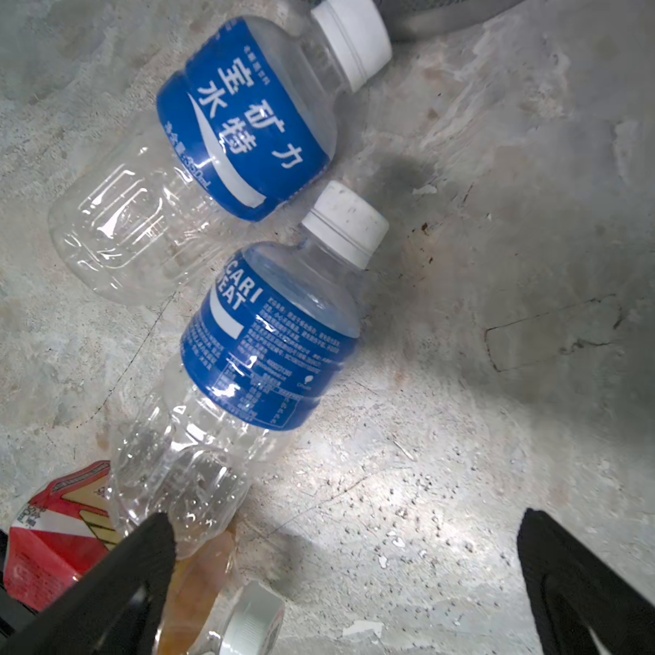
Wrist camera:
Q: Does the blue label near (244,144) measure less than 80 mm from side to side? True or false?
A: true
Q: Give the depth of the blue label near (244,144) relative to the camera. Use millimetres. A rough figure will do. Tell me briefly.
A: Around 137 mm.
